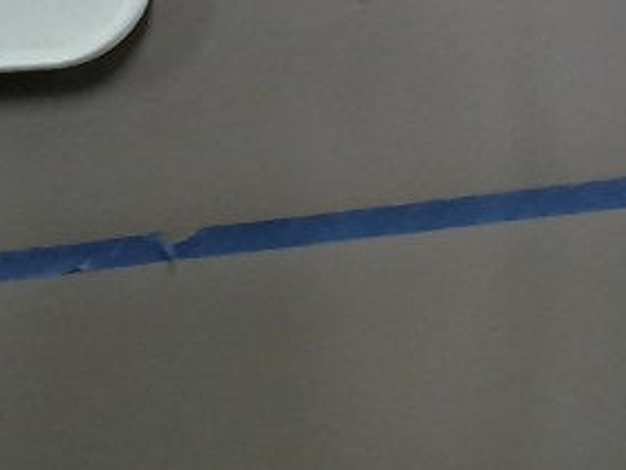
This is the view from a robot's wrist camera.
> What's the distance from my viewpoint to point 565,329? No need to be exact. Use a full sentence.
Point 565,329 is at a depth of 0.33 metres.
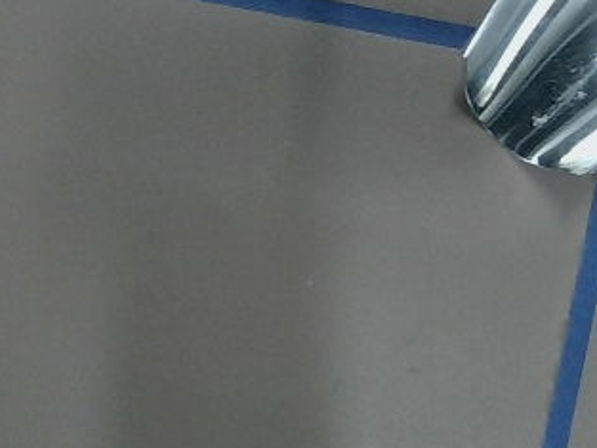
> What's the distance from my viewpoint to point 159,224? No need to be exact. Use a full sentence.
Point 159,224 is at a depth of 0.38 metres.
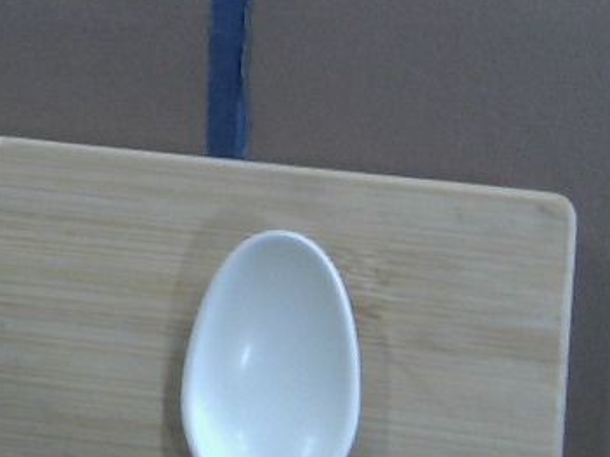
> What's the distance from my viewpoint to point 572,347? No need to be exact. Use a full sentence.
Point 572,347 is at a depth of 0.18 metres.
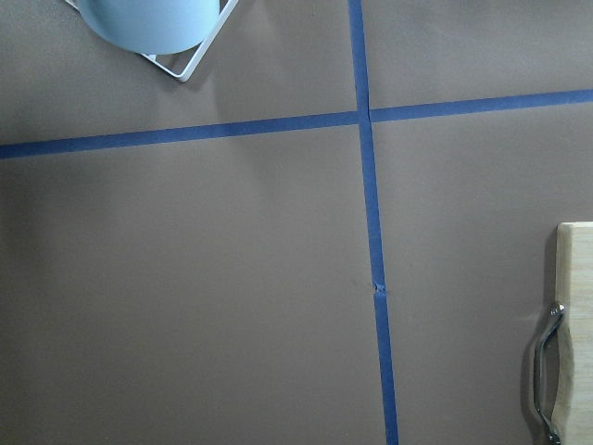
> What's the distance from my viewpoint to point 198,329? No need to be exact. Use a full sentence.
Point 198,329 is at a depth of 0.33 metres.
